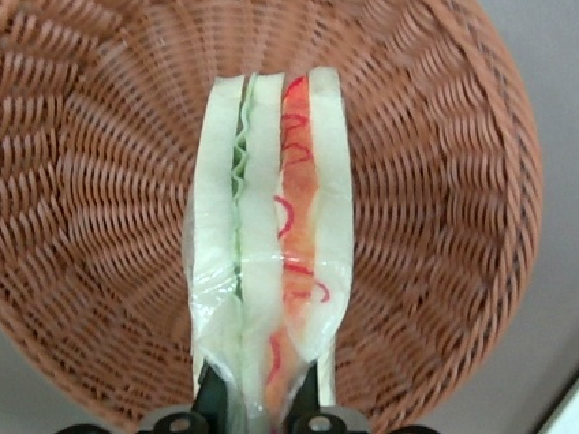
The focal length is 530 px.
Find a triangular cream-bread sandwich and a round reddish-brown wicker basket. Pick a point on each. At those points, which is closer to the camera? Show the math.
Triangular cream-bread sandwich: pixel (268, 275), depth ≈ 14.0 cm
Round reddish-brown wicker basket: pixel (44, 152), depth ≈ 29.5 cm
Comparison: 14.0 < 29.5
Closer to the camera: triangular cream-bread sandwich
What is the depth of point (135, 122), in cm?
28.7
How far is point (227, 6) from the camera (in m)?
0.267
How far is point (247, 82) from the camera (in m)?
0.165
